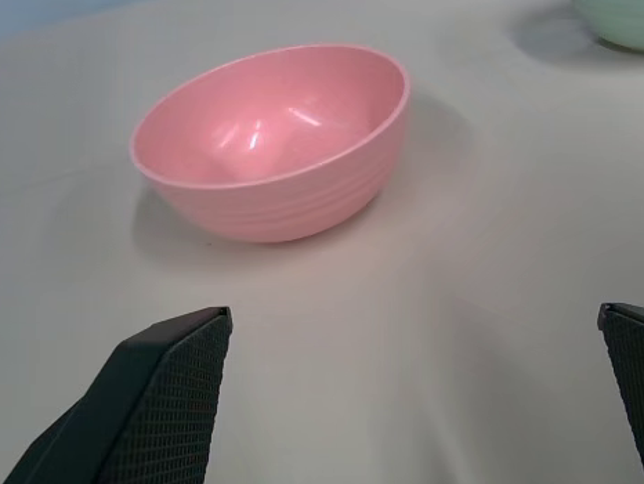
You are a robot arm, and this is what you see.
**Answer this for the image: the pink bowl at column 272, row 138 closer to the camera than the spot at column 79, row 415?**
Nope.

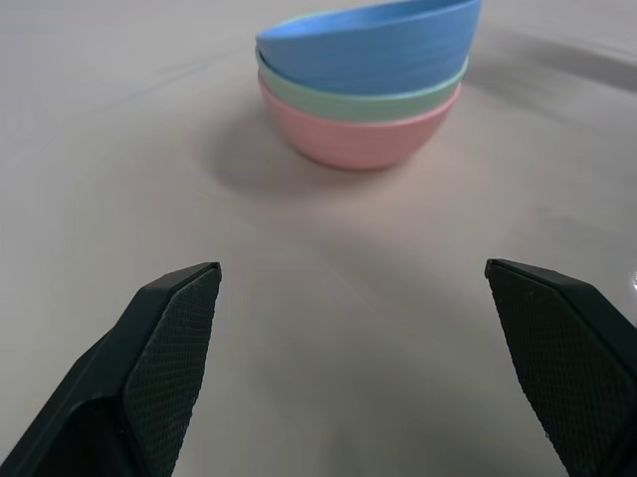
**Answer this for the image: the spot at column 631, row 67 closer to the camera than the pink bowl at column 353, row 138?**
Nope.

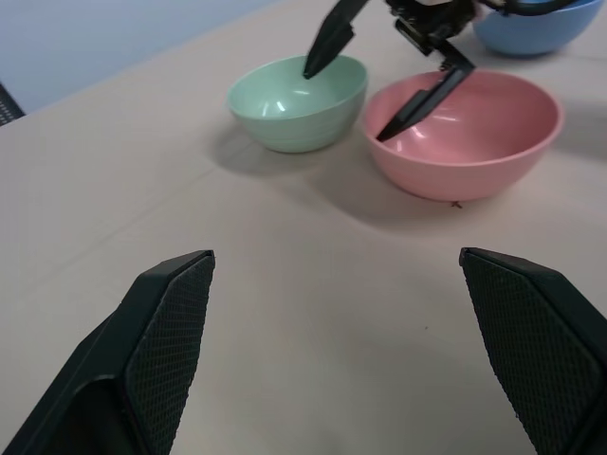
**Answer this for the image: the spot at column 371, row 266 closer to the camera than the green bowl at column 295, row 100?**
Yep.

